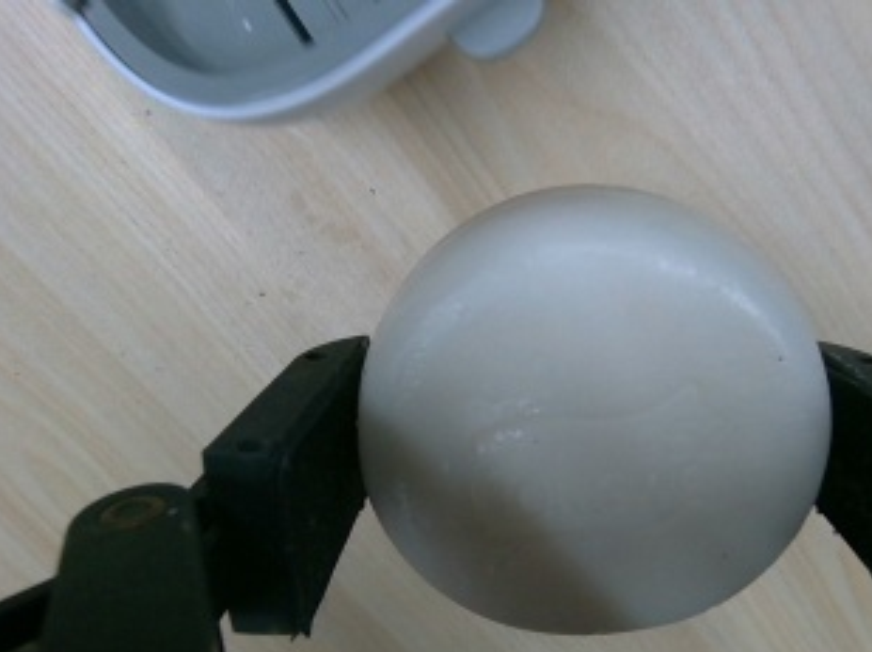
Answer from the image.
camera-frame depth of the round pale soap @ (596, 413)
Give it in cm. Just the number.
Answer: 7.5
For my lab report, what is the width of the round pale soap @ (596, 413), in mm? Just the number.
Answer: 61
